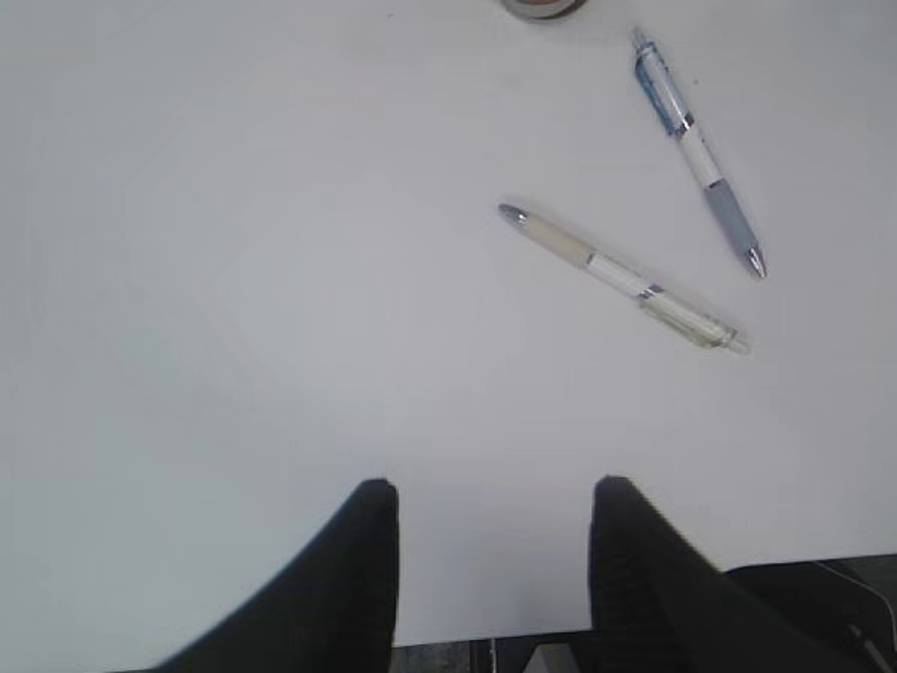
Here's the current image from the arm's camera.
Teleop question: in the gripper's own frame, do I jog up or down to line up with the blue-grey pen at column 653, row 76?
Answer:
Up.
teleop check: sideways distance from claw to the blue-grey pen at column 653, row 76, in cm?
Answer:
Right: 8.6 cm.
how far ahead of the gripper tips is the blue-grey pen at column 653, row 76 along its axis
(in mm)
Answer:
312 mm.
